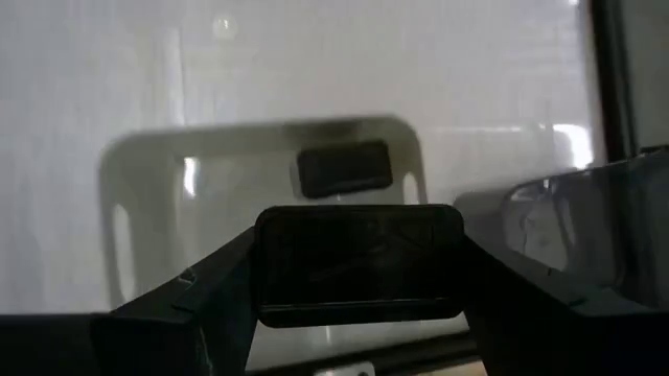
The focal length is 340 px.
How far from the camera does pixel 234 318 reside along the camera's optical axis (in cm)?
7.5

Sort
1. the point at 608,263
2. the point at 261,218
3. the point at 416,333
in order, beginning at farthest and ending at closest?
the point at 608,263 → the point at 416,333 → the point at 261,218

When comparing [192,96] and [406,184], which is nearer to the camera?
[192,96]

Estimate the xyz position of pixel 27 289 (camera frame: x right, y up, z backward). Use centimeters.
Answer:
(-22.2, -7.5, -24.7)

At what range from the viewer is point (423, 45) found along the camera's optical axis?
307mm

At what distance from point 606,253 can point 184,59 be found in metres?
0.428

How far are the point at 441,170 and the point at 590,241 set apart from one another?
0.560 ft

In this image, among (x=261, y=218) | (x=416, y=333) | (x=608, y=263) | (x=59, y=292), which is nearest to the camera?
(x=261, y=218)

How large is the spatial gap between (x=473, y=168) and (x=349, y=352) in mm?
196

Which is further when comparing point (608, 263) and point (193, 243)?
point (608, 263)

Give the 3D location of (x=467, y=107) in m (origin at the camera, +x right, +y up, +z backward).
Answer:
(0.126, 0.074, -0.314)

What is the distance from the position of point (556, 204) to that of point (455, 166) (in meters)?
0.112

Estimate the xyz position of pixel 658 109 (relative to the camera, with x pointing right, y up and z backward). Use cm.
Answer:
(32.4, 7.8, -33.6)

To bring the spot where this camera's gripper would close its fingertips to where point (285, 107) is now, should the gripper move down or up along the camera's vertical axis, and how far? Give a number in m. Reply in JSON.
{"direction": "up", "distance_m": 0.085}

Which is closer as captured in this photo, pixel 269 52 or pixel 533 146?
pixel 269 52

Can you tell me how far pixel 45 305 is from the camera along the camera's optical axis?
0.249 m

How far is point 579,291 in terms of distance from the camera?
65 millimetres

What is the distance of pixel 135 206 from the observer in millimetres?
261

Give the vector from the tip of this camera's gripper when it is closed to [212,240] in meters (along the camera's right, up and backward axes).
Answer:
(-0.104, -0.023, -0.159)

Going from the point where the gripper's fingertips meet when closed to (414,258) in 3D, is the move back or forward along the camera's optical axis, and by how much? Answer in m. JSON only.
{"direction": "back", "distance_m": 0.019}

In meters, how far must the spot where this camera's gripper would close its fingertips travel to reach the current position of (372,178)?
0.102

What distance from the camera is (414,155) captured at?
0.304 metres

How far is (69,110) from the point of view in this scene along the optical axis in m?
0.254

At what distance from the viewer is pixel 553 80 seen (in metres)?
0.332

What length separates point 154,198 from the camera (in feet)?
0.862

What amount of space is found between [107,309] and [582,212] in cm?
42.9

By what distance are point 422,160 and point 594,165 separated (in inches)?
7.27
